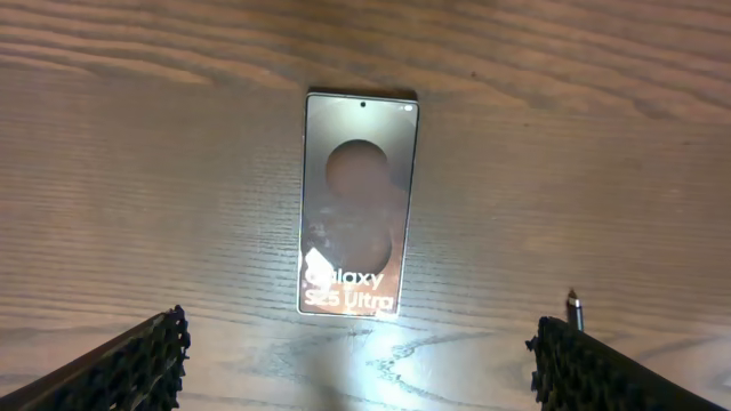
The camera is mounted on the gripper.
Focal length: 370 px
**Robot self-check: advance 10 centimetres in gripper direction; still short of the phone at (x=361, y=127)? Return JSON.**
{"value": true}

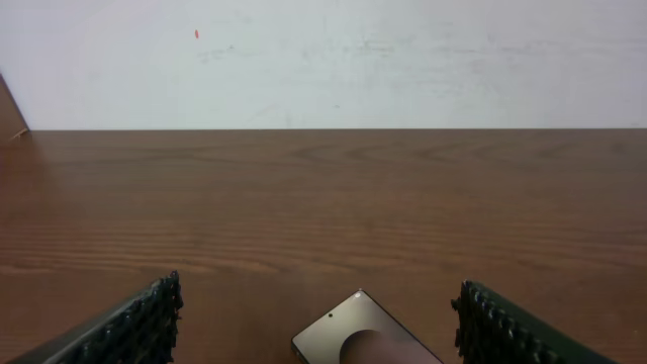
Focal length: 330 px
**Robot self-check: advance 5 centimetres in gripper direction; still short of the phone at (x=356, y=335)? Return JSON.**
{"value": true}

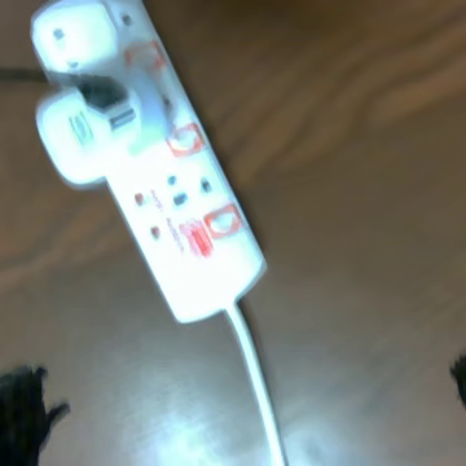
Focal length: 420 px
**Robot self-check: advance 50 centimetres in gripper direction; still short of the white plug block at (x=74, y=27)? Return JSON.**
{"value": false}

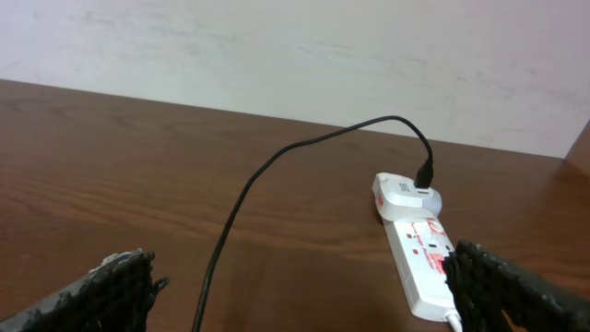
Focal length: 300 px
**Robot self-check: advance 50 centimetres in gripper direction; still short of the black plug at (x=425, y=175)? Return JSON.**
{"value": false}

